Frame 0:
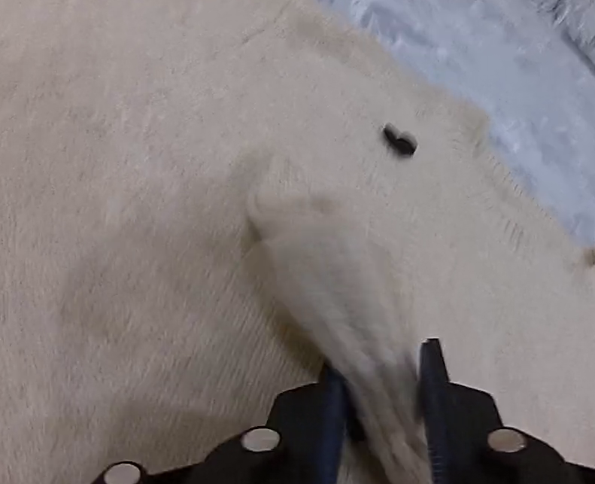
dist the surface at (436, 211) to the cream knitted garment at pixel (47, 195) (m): 0.167
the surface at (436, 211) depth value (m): 0.213
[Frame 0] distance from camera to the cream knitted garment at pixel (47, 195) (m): 0.125
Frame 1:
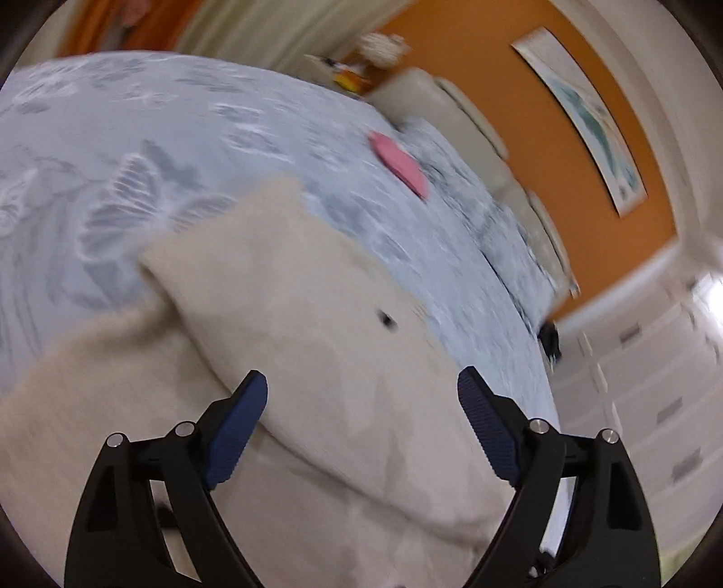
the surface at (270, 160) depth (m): 0.299
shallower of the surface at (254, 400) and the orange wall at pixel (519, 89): surface at (254, 400)
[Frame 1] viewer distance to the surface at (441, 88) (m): 1.267
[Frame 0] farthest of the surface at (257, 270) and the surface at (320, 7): surface at (320, 7)
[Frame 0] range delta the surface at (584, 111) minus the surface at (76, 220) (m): 0.487
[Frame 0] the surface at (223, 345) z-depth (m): 0.133
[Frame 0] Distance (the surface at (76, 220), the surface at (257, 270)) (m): 0.061
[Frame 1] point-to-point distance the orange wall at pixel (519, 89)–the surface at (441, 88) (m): 0.587
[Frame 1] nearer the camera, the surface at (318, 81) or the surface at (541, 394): surface at (541, 394)
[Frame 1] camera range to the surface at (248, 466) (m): 0.126
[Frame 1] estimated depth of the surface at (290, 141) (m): 0.363
